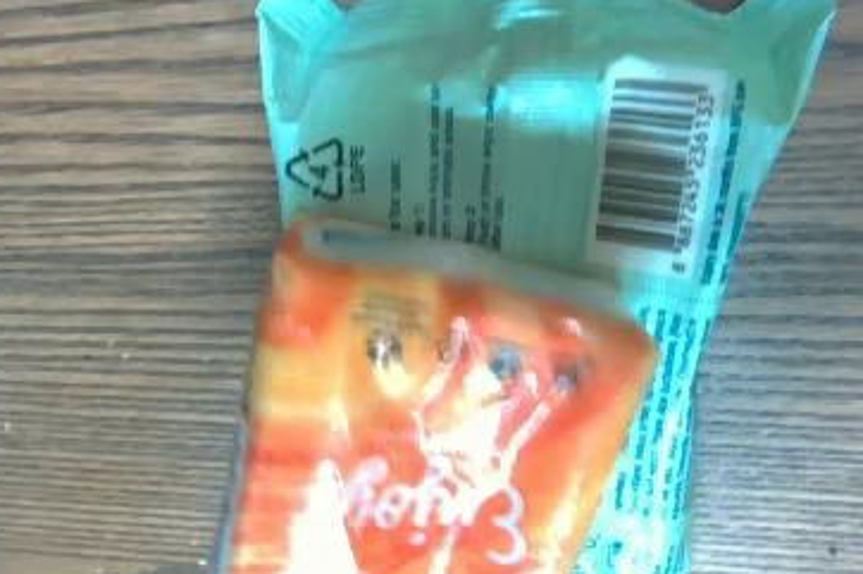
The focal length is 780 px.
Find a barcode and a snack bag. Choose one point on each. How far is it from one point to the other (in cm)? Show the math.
Barcode: pixel (654, 141), depth ~ 10.8 cm
Snack bag: pixel (451, 377), depth ~ 9.9 cm
Gap across the image ~ 4.4 cm
Depth gap = 10.8 - 9.9 = 0.9 cm
Total distance = sqrt(gap across the image**2 + depth gap**2) = sqrt(4.4**2 + 0.9**2) = 4.5 cm
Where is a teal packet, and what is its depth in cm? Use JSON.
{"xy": [525, 115], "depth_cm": 10.9}
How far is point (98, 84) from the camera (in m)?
0.138
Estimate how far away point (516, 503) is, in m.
0.105
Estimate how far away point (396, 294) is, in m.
0.099
